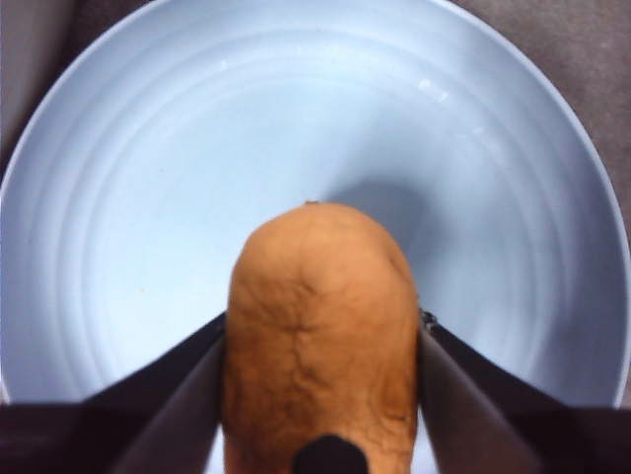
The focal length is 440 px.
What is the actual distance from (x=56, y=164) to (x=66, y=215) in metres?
0.02

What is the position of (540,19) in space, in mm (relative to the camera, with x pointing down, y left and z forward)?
(-71, -71, 146)

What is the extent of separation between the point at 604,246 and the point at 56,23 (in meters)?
0.18

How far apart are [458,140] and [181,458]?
0.12 meters

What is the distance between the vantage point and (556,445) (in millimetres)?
64

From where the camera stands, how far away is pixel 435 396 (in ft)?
0.35

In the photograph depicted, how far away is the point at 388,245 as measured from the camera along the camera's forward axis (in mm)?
109

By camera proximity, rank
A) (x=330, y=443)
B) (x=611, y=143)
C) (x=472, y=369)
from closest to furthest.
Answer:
(x=330, y=443)
(x=472, y=369)
(x=611, y=143)

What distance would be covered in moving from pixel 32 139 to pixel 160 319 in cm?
7.3

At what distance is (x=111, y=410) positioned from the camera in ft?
0.22

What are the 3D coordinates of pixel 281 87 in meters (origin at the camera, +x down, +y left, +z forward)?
(-0.050, 0.014, 0.150)

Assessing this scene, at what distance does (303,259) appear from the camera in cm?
9.7

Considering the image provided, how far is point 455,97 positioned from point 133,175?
0.11 meters

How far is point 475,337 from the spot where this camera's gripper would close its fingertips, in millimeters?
53

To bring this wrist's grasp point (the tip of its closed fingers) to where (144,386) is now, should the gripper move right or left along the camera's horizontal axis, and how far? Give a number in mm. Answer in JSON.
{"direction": "left", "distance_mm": 34}

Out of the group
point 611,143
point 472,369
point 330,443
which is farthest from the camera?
point 611,143

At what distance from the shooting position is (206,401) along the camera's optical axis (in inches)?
4.01

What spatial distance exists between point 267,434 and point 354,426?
1.8cm

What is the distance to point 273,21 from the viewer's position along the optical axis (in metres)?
0.14

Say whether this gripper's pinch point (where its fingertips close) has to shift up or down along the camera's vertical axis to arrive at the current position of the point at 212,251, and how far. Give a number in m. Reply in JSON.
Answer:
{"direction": "up", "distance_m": 0.020}

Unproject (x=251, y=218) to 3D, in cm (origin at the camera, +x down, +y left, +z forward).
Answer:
(-0.6, 2.5, 15.8)

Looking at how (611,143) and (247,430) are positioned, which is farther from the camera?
(611,143)

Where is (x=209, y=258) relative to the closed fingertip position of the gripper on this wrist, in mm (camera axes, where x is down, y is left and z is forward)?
(-18, 41, 27)

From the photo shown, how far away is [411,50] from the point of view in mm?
135

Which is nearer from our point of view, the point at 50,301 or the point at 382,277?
the point at 382,277

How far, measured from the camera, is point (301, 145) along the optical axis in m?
0.15

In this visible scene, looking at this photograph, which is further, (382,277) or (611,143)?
(611,143)
